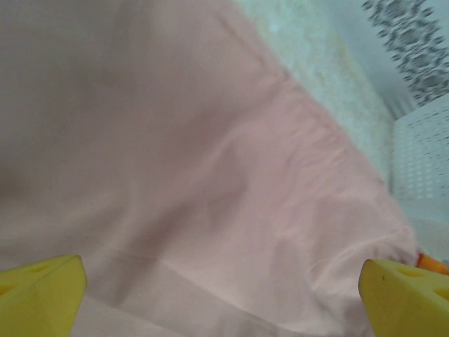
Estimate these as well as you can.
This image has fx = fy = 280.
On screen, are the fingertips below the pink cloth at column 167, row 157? Yes.
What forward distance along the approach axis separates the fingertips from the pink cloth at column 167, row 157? The approach depth from the fingertips to the pink cloth at column 167, row 157 is about 0.109 m.
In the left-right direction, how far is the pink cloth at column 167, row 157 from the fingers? In the left-right direction, the pink cloth at column 167, row 157 is displaced from the claw by 0.038 m left.
